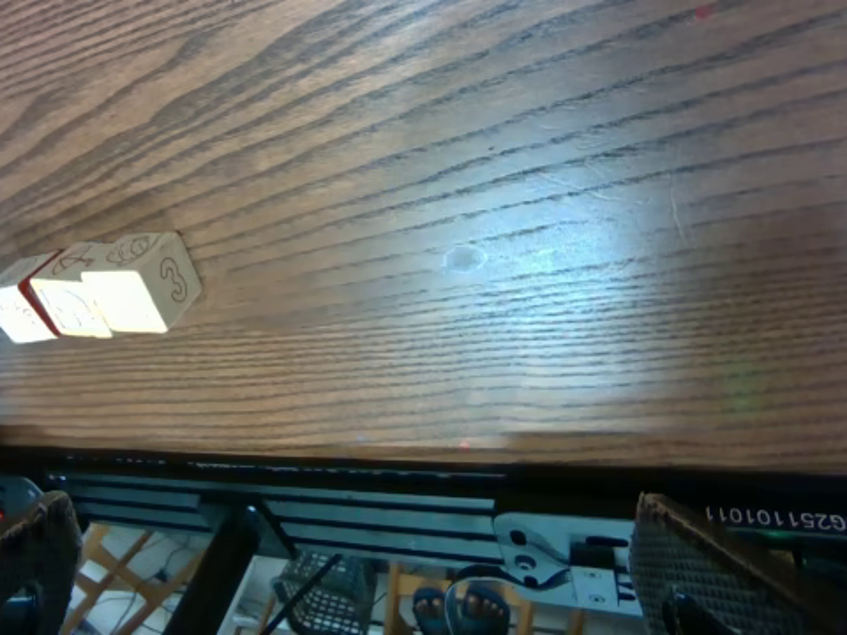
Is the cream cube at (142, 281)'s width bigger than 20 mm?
yes
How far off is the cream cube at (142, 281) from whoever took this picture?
0.22 m
